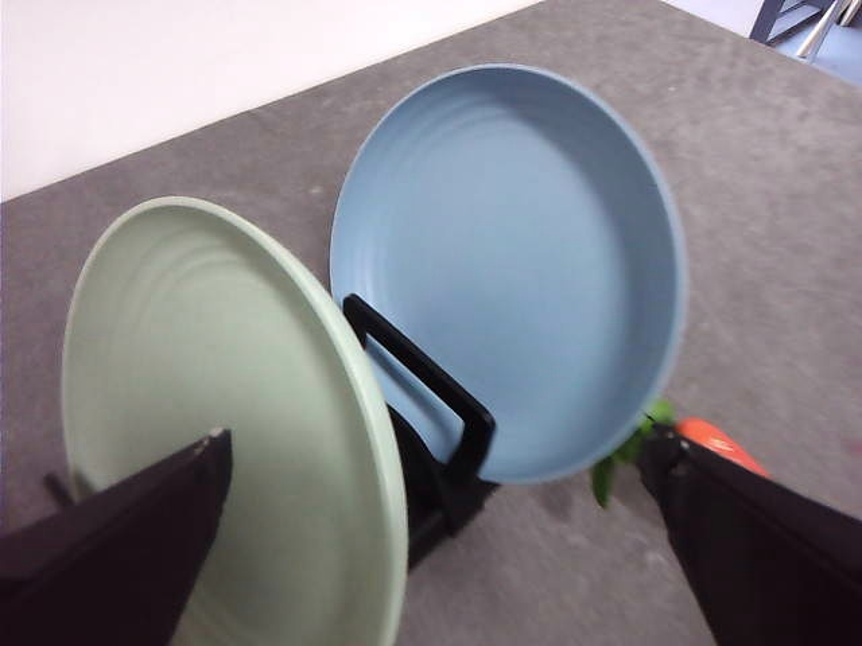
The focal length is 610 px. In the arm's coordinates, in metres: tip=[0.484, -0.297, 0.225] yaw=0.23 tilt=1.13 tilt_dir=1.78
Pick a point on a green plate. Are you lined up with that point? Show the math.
Green plate: at (202, 329)
Spot straight below the gripper: below the image
Gap right in the image ≈ -0.090 m
Gap up in the image ≈ 0.099 m
Image right, in the arm's axes = (cos(yaw), sin(yaw)) = (cos(0.23), sin(0.23)) = (0.974, 0.228)
Image up, in the arm's axes = (-sin(yaw), cos(yaw)) = (-0.228, 0.974)
Move = gap right * image right + gap up * image up = -0.090 * (0.974, 0.228) + 0.099 * (-0.228, 0.974) = (-0.110, 0.076) m
Goal = tip + move = (0.484, -0.297) + (-0.110, 0.076) = (0.374, -0.221) m
Length of the move = sqrt((-0.110)^2 + 0.076^2) = 0.134 m
Lined up (within 0.02 m)? 0.134 >= 0.02, so no
